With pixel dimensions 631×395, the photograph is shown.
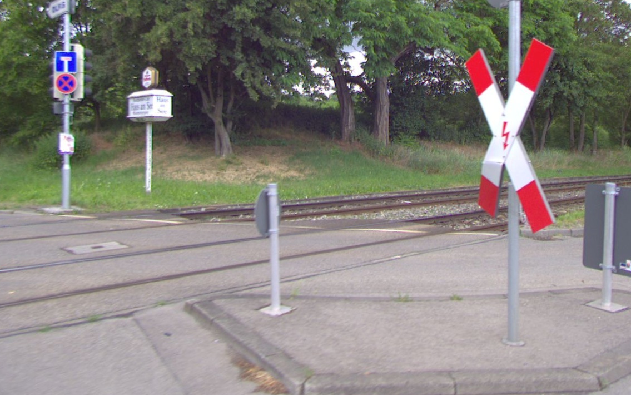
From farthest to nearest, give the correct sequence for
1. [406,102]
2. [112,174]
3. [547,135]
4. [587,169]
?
[547,135]
[587,169]
[406,102]
[112,174]

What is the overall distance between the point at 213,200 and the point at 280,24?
6.93 meters

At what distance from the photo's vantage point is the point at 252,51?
19.0 meters

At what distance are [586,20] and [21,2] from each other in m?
33.3

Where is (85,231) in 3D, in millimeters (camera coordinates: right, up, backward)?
(-3835, -524, -9441)

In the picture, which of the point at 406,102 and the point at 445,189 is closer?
the point at 445,189

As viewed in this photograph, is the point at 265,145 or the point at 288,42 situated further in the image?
the point at 265,145

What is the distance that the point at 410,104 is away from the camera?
1048 inches

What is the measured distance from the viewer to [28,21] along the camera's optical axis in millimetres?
26951

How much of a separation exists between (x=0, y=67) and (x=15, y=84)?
1.64 m

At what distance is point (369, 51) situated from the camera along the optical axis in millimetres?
19978

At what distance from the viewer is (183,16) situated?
16.5 metres

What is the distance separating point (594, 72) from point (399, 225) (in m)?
24.9

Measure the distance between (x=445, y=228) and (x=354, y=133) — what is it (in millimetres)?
16178

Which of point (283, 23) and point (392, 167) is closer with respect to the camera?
point (283, 23)

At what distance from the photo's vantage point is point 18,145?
28.3m

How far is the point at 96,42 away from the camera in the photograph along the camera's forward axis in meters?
22.7

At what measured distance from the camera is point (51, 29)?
26.0 metres

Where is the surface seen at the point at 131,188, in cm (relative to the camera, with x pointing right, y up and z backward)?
(-483, 26, -1473)

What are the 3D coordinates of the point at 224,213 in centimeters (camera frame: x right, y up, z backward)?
(-206, -34, -1278)

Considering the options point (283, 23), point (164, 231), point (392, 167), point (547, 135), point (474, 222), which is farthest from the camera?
point (547, 135)

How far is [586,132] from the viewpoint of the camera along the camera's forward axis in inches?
1425

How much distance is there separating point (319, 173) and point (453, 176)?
5.80 meters
